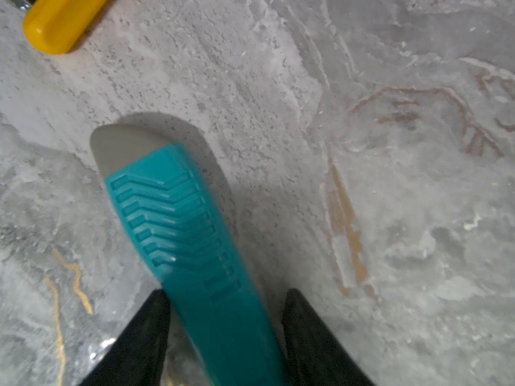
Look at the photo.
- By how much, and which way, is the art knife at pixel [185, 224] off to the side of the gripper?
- My estimate is 14 millimetres left.
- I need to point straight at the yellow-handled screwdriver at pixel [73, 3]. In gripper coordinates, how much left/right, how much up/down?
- You'd move 61 millimetres left and 99 millimetres up.
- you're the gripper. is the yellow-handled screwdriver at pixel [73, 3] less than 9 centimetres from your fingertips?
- No.
